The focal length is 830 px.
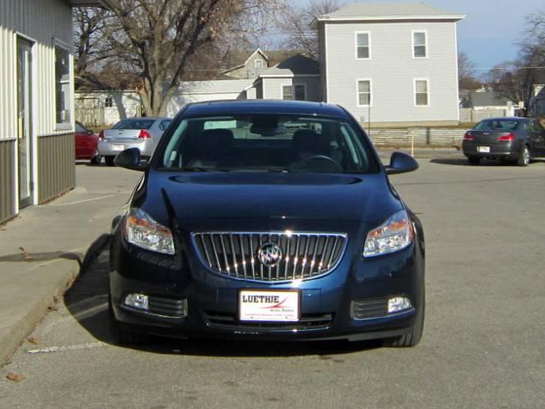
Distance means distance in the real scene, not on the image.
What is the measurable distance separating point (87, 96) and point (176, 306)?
58.6 meters

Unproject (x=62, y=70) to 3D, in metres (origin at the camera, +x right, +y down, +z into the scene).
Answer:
(-3.80, -2.43, 14.99)

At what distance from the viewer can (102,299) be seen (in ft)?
23.2

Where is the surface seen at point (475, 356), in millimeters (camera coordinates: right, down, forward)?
(1329, 991, 5419)

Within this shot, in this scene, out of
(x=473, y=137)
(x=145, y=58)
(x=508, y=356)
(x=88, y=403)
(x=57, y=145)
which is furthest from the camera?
(x=145, y=58)

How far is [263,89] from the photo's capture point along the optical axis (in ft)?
163

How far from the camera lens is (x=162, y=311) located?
4977 millimetres

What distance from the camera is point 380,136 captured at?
3849cm

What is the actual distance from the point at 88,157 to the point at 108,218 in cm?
1365

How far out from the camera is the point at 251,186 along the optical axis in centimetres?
557

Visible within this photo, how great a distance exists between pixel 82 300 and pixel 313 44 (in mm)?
73348

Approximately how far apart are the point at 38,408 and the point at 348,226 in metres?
2.04

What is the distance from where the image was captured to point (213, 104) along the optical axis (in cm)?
709

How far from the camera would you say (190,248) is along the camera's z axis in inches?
193

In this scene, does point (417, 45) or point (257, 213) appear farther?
point (417, 45)

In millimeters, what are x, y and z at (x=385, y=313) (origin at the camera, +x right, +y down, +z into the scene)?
(686, 665, 5042)

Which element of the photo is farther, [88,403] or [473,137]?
[473,137]

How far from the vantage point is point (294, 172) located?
20.1 ft

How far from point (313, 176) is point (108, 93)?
190ft

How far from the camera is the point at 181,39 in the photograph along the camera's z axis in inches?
1611

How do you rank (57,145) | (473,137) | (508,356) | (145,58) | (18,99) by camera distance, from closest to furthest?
(508,356), (18,99), (57,145), (473,137), (145,58)

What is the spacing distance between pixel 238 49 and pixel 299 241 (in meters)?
39.7

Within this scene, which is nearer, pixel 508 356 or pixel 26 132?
pixel 508 356
